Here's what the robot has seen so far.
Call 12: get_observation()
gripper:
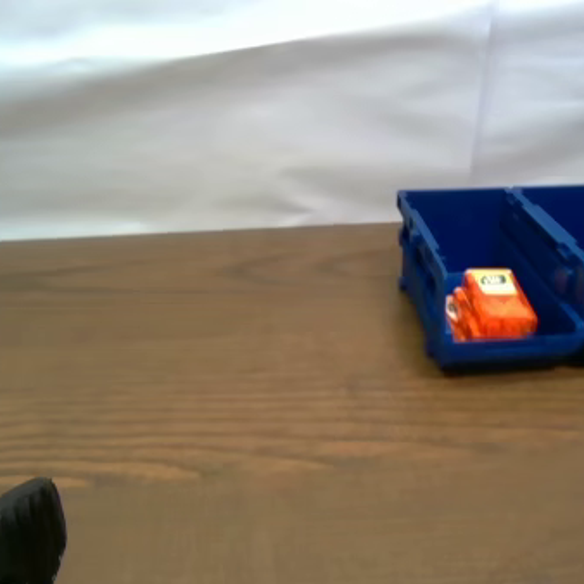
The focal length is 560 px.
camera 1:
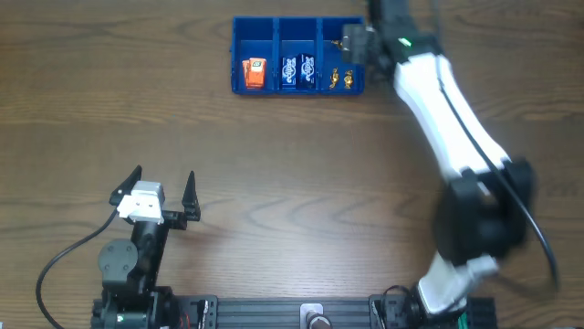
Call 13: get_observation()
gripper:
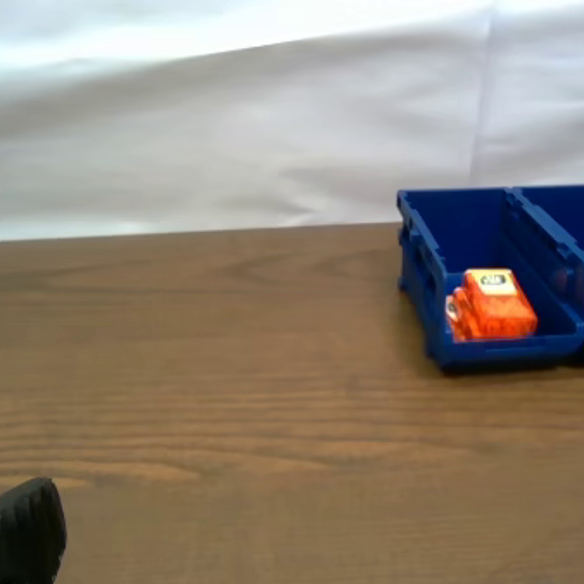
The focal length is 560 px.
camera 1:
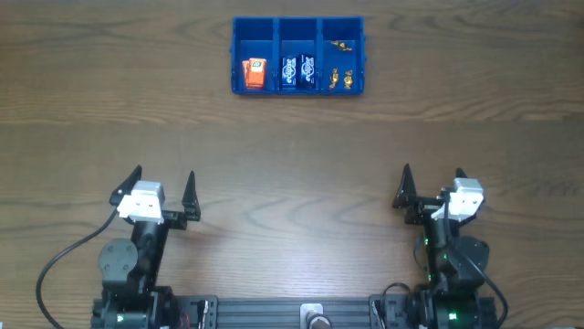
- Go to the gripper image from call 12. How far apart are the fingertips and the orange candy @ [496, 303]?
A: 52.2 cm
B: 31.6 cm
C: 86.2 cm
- B
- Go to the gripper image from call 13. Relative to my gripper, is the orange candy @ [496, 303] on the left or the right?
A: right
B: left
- A
